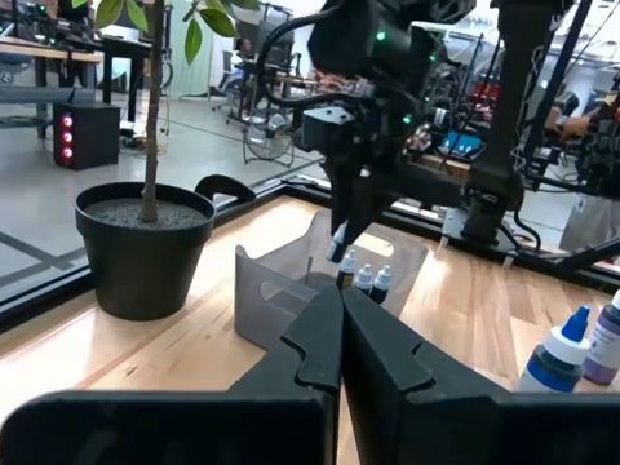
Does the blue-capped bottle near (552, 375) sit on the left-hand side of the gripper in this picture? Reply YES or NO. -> NO.
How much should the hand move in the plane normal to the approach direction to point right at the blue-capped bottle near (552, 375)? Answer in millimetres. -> right by 170, down by 144
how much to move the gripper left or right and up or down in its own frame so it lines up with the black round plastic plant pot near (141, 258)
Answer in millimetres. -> left by 147, down by 78
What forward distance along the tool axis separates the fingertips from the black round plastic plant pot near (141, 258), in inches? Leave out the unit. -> 8.6
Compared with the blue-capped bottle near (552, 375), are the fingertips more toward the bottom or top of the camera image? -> Top.
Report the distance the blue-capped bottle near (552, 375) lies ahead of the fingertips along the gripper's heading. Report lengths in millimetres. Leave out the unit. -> 157
